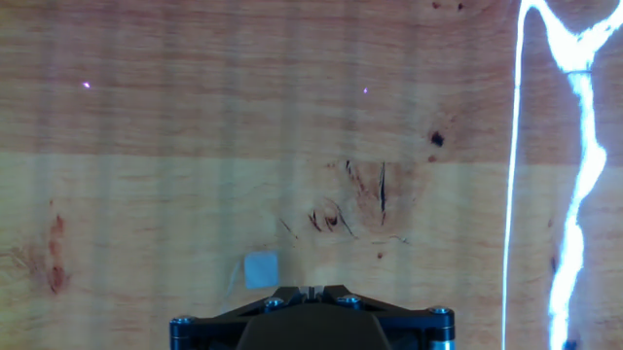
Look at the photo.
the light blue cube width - 2.1 cm.
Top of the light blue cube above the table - 2.0 cm.
